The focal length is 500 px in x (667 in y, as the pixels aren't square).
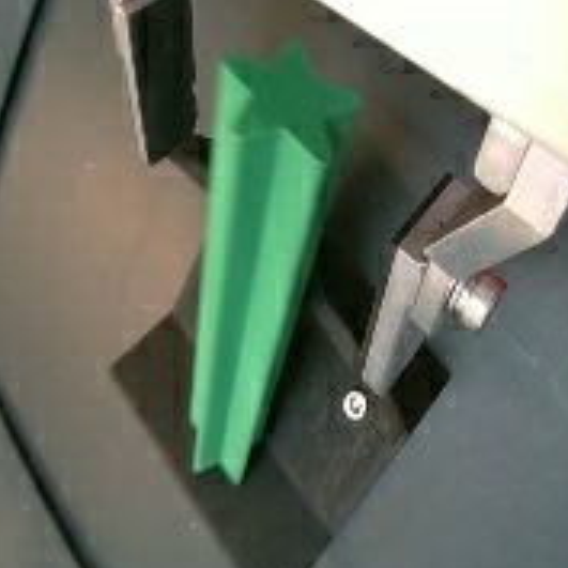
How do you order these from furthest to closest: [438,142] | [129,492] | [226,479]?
[129,492]
[226,479]
[438,142]

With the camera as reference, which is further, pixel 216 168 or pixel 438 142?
pixel 438 142

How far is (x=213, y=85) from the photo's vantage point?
256mm

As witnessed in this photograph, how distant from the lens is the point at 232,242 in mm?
137

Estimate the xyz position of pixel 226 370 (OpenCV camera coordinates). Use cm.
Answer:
(-2.1, 2.4, 18.0)

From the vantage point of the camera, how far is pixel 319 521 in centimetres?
23.0

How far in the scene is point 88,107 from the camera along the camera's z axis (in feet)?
0.97

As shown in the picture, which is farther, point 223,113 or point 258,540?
point 258,540

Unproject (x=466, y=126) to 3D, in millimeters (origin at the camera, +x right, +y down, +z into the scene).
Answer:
(71, -46, 205)

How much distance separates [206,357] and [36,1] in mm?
238

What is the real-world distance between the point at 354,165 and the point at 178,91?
93 mm

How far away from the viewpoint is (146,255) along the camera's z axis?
279mm

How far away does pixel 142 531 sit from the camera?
0.29 metres

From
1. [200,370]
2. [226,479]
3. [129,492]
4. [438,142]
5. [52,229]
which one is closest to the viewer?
[200,370]

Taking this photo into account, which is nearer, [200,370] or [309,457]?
[200,370]

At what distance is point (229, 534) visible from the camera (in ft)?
0.72

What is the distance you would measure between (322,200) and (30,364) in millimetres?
283

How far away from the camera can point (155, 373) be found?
248mm

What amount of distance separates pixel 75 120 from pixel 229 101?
0.698 ft

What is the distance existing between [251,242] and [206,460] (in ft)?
0.37

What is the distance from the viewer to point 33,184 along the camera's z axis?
1.052 ft

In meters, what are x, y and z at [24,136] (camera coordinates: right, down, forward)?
(-0.172, -0.074, 0.322)

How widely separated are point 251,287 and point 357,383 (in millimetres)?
86
